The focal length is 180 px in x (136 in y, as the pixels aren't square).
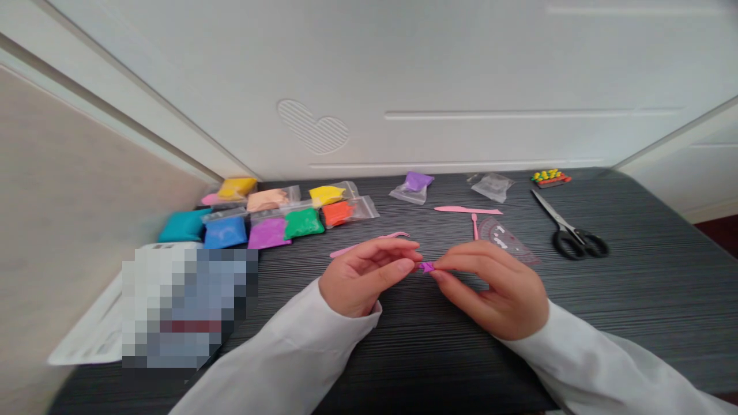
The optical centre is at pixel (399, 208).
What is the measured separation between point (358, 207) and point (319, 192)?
7.4cm

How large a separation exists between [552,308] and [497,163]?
0.300m

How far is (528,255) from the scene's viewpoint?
250 mm

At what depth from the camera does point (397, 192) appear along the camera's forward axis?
31.3 cm

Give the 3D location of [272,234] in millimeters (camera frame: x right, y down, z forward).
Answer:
(-183, 49, 263)

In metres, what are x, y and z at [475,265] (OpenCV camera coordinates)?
(0.053, 0.052, 0.126)

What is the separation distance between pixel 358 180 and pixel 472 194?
20.4cm

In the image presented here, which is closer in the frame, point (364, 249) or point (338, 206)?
point (364, 249)

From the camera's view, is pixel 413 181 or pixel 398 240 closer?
pixel 398 240

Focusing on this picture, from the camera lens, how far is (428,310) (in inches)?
8.13

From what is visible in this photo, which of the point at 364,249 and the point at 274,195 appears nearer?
the point at 364,249

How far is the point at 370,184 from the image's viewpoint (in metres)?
0.328

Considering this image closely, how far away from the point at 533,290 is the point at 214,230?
1.205 ft

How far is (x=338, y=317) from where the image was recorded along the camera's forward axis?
0.121 m

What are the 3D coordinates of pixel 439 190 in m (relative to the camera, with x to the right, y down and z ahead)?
(0.072, -0.045, 0.327)

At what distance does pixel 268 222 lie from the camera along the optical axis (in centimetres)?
27.8

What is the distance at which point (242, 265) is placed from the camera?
246 mm

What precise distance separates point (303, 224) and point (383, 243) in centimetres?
16.4

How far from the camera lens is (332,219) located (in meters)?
0.273

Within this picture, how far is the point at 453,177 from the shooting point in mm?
347

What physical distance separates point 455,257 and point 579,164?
403mm
